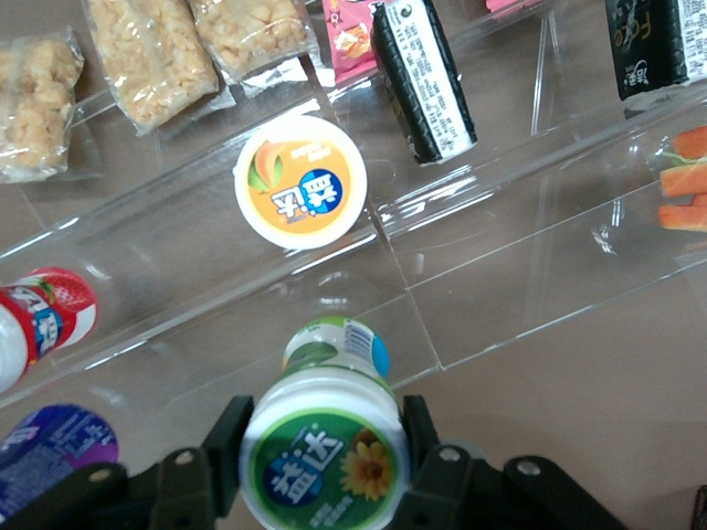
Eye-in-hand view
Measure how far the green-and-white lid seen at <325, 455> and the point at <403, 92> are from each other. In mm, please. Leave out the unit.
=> 159
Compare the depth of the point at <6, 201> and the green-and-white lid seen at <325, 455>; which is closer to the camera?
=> green-and-white lid seen at <325, 455>
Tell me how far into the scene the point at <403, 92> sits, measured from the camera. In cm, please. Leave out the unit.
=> 19.9
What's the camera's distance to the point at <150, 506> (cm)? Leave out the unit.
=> 8.7
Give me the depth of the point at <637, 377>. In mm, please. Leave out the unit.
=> 372
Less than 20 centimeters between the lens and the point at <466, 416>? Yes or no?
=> No
